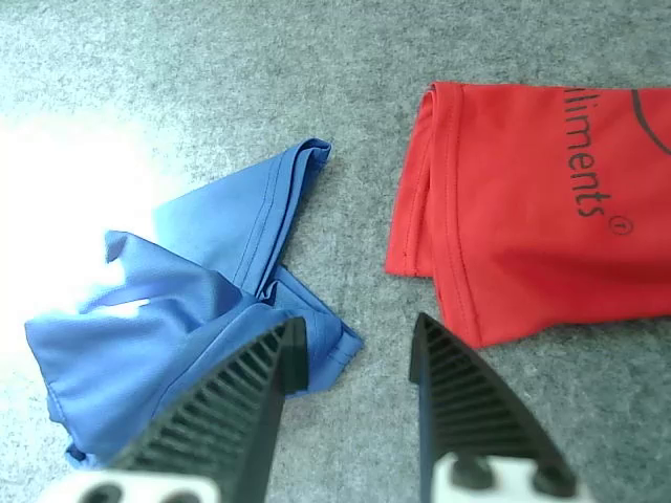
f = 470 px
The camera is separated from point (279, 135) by 32.7 cm.
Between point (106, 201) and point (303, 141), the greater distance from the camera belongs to point (106, 201).
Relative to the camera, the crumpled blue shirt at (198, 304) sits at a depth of 26.6 cm.
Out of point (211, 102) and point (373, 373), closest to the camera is point (373, 373).
